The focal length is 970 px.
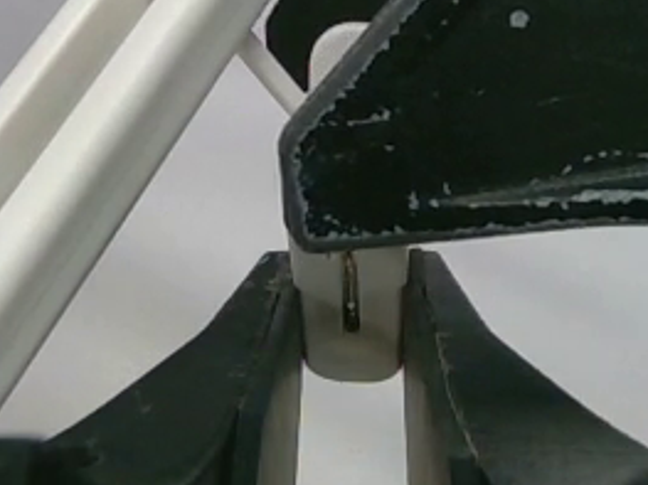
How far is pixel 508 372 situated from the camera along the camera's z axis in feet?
0.32

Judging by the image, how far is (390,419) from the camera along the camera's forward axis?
3.41 inches

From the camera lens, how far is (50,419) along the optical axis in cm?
55.6

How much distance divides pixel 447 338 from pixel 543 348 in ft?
1.40

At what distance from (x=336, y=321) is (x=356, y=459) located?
0.076 ft

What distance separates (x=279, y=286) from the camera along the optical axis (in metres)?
0.13

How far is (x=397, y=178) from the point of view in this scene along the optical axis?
0.09m

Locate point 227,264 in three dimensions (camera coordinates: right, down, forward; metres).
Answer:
(-0.058, 0.013, 0.594)

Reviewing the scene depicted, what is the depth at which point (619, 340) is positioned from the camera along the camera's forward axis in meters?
0.51

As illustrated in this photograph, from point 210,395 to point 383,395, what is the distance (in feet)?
0.05

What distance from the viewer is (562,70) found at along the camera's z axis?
0.08m

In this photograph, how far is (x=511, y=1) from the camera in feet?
0.27

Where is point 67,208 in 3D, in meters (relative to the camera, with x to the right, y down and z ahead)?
(-0.028, -0.004, 0.106)

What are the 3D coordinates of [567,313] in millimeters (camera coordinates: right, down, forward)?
(133, 38, 528)

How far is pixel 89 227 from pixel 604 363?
1.442ft

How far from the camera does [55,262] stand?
107 millimetres

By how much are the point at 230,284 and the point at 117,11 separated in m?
0.48
